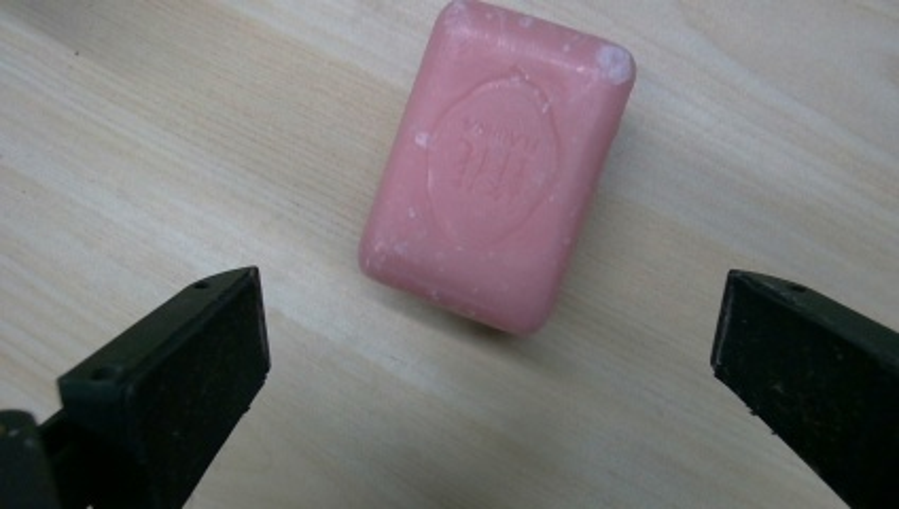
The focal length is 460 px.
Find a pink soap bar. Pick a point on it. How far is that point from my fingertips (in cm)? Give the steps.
Where the fingertips would meet: at (484, 289), depth ≈ 11.2 cm
Pink soap bar: at (522, 88), depth ≈ 11.2 cm
Ahead = object depth - fingertip depth = 11.2 - 11.2 = 0.0 cm
Right of the fingertips ≈ 0.9 cm
Down from the fingertips ≈ -4.9 cm
Total distance = √(ahead² + right² + down²) = √(0.0² + 0.9² + (-4.9)²) = 5.0 cm
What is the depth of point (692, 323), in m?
0.138
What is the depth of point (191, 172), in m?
0.153
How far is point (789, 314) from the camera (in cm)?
7.3
